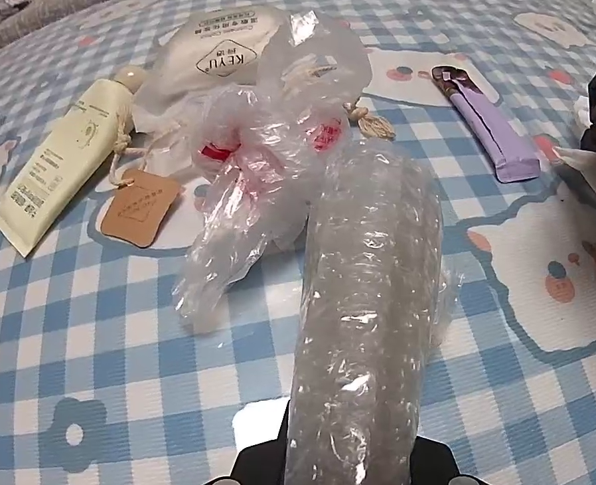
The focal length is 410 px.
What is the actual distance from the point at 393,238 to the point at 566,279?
4.13 inches

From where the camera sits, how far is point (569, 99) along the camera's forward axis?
0.241 meters

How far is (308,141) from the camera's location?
0.147 m

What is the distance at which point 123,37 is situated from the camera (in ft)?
1.083

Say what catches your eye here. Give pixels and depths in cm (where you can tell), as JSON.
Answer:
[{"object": "cream tube", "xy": [60, 173], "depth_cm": 19.6}, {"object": "blue checked tablecloth", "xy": [13, 359], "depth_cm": 14.7}, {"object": "white drawstring pouch", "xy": [220, 57], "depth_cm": 20.0}, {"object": "brown tag", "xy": [141, 208], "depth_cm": 18.2}, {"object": "crumpled clear plastic bag", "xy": [266, 160]}]

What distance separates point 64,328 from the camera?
0.154m

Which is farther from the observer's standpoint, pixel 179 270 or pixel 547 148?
pixel 547 148

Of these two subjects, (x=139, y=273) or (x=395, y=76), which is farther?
(x=395, y=76)

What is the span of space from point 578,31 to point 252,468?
506mm

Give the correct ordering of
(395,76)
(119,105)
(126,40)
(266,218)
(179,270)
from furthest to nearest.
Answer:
(126,40) > (395,76) > (119,105) > (179,270) > (266,218)

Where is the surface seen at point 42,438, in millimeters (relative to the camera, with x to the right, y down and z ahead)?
(-106, 71, 126)

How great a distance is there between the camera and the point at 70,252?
0.179 meters

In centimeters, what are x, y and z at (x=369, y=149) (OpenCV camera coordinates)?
(2.2, -3.0, 12.4)

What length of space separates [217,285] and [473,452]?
10.9 cm

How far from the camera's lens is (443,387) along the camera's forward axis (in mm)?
130

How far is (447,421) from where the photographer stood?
12.3 centimetres

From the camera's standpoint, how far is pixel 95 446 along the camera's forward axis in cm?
12.4

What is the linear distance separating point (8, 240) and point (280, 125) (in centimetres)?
16.4
